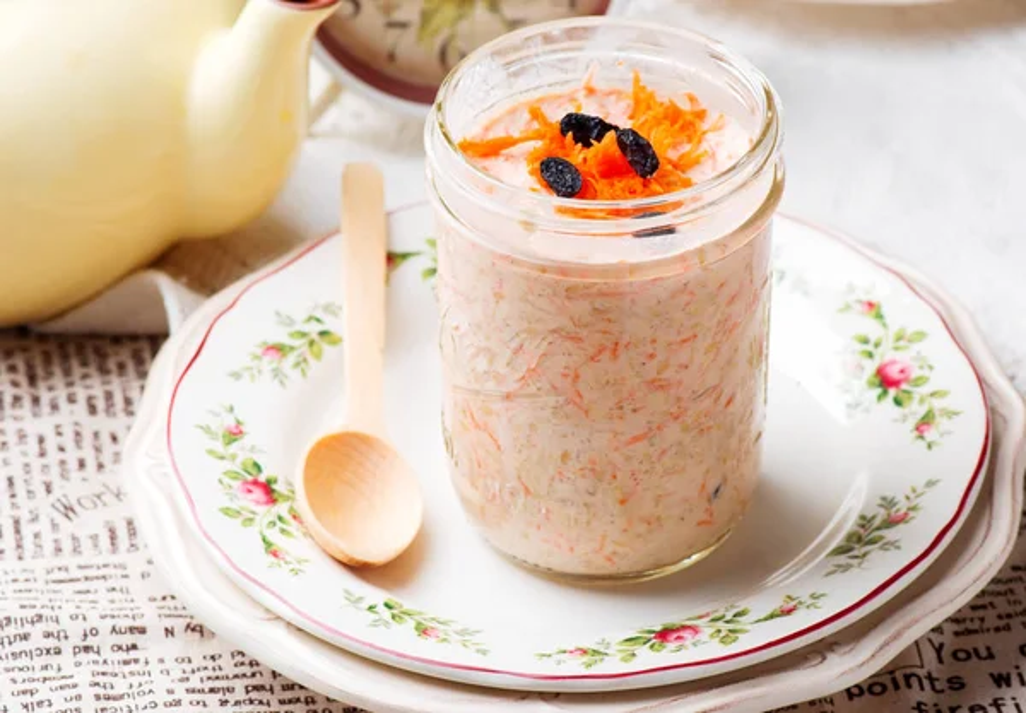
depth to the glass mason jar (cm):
47.6
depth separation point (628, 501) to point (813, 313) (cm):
9.4
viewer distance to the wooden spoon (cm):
54.9
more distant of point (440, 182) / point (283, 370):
point (283, 370)
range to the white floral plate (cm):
51.3
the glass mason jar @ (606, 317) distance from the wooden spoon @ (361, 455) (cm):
10.0
